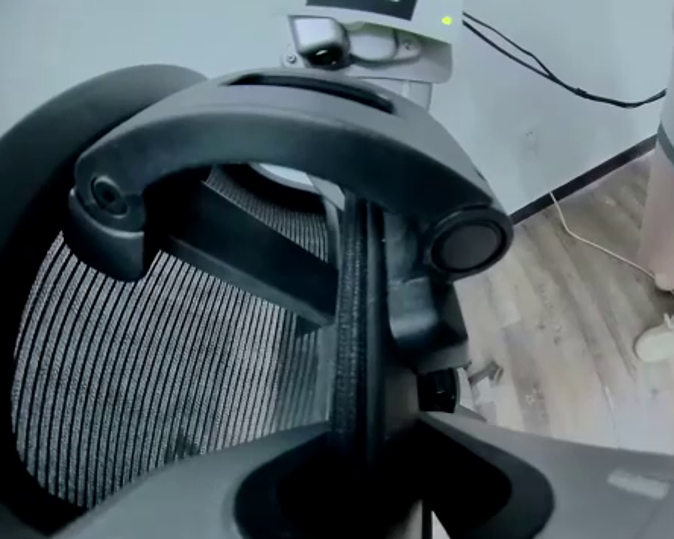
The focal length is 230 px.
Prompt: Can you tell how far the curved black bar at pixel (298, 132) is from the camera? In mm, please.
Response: Looking through the camera, the curved black bar at pixel (298, 132) is about 60mm away.

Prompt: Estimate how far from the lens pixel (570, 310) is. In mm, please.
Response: The depth of pixel (570, 310) is 589mm.

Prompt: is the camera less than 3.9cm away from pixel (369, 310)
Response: no

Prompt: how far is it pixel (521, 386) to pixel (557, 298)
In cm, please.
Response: As the crow flies, pixel (521, 386) to pixel (557, 298) is 38.6cm.

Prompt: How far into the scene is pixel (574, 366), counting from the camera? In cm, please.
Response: From the lens, pixel (574, 366) is about 49.4cm away.

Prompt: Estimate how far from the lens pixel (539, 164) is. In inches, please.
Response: From where the picture was taken, pixel (539, 164) is about 26.7in away.

